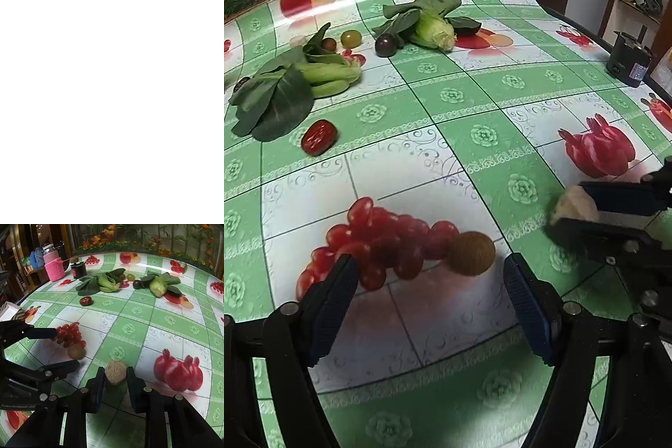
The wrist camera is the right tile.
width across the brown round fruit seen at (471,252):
2.3 cm.
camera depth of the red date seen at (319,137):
15.9 cm.
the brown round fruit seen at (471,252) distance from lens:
11.4 cm.
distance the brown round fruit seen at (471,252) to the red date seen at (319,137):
12.2 cm.
